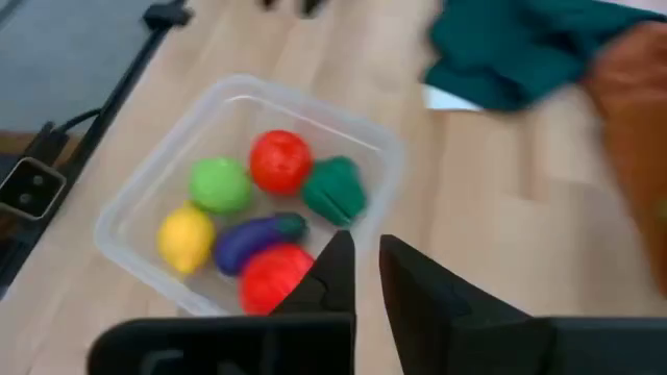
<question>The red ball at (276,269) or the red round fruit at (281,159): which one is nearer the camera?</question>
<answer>the red ball</answer>
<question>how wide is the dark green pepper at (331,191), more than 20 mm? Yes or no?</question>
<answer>yes</answer>
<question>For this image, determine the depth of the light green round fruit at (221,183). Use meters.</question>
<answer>0.247 m</answer>
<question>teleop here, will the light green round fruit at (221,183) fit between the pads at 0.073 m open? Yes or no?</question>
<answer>yes</answer>
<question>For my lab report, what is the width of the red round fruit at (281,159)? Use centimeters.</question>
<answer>4.7 cm</answer>
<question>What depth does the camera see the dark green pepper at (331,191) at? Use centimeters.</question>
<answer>25.1 cm</answer>
